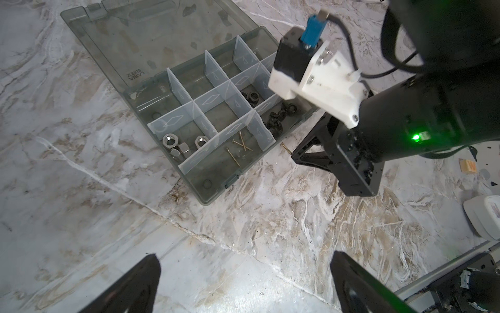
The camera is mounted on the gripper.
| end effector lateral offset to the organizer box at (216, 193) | left by 4 centimeters |
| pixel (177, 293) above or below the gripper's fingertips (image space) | below |
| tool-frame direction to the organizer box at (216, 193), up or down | down |
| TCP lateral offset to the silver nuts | left by 9 centimeters |
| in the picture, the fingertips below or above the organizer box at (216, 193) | below |
